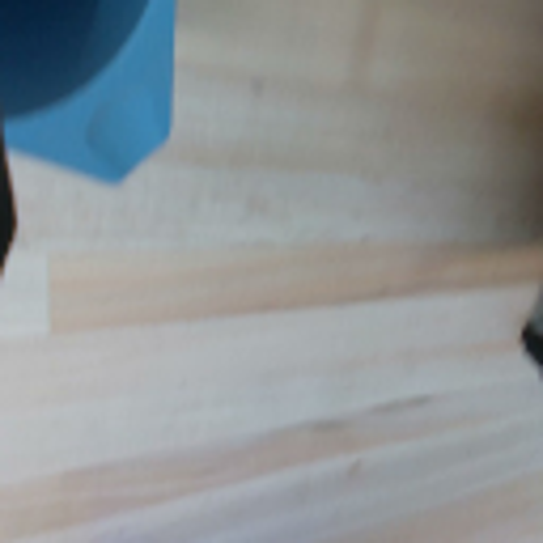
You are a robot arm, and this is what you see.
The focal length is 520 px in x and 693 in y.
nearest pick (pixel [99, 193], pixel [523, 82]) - pixel [99, 193]
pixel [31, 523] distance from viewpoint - 0.309 metres
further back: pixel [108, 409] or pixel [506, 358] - pixel [506, 358]
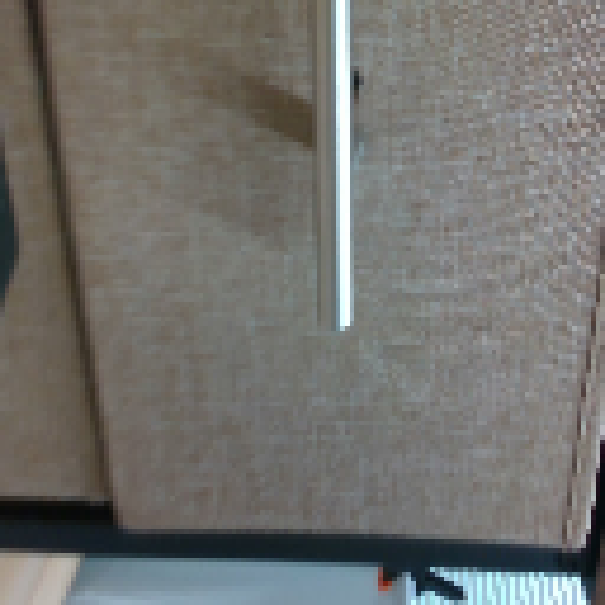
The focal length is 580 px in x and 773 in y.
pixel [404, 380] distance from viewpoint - 0.223 metres
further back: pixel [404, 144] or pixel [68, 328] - pixel [68, 328]
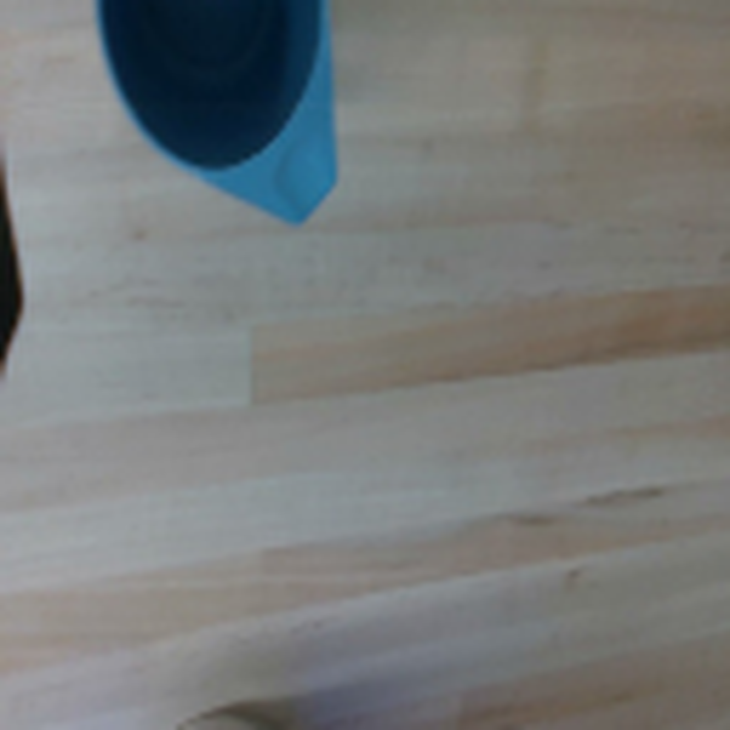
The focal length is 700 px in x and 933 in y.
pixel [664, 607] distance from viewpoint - 0.537 metres
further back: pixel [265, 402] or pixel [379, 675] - pixel [379, 675]
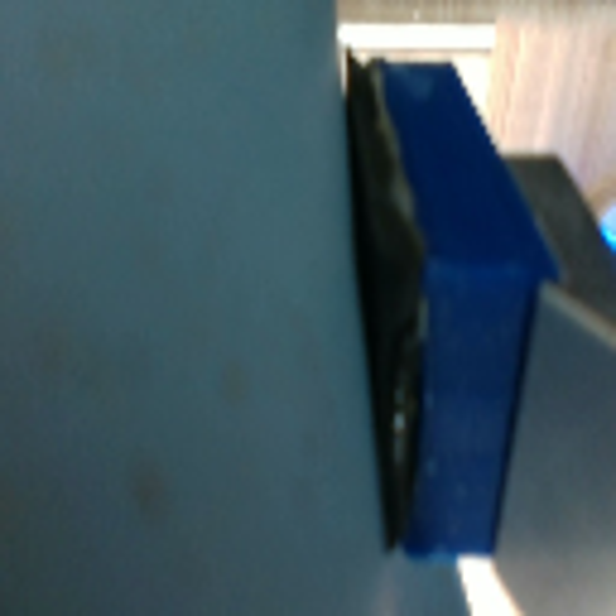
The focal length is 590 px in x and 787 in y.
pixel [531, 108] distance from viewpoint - 0.574 metres
